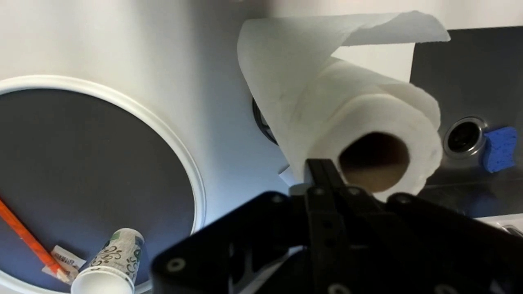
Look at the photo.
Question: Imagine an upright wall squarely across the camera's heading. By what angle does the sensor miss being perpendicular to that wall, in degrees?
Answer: approximately 22 deg

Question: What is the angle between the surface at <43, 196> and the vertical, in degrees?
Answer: approximately 89 deg

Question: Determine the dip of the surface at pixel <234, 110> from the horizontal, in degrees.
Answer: approximately 0 deg

